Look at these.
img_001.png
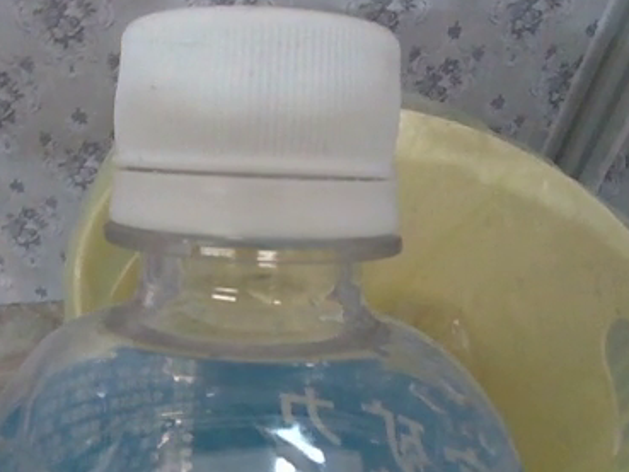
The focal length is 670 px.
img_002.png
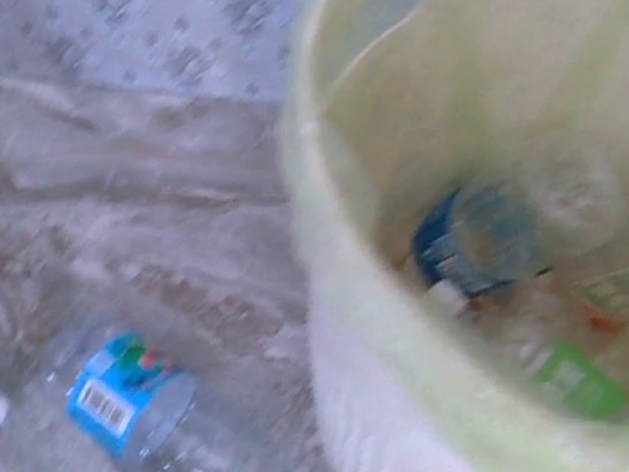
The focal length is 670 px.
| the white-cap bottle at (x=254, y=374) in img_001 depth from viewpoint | 3 inches. |
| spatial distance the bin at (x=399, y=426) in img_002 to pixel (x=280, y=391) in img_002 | 10 inches. |
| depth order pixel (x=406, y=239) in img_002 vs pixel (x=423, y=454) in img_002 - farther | Pixel (x=406, y=239) in img_002. |
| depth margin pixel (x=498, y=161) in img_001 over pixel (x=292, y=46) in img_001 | 12 inches. |
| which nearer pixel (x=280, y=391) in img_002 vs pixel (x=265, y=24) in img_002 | Pixel (x=280, y=391) in img_002. |
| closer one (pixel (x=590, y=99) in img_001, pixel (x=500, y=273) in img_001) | Pixel (x=500, y=273) in img_001. |
